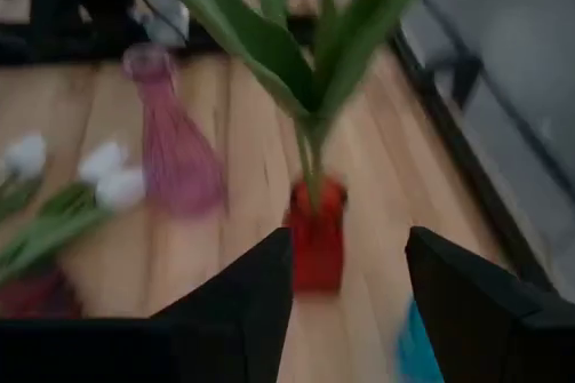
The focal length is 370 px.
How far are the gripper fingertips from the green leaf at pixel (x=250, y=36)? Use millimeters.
Estimated at 76 millimeters.
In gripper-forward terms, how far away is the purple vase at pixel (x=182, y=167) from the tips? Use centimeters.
Close to 18.9 centimeters.
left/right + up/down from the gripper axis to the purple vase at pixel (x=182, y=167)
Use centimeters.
The sideways and vertical offset from the gripper's axis to the purple vase at pixel (x=182, y=167) is 12.2 centimeters to the left and 4.1 centimeters down.
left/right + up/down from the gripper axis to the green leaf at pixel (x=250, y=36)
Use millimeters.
Aligning the claw with the green leaf at pixel (x=250, y=36) in the gripper frame takes 34 millimeters to the left and 57 millimeters up.
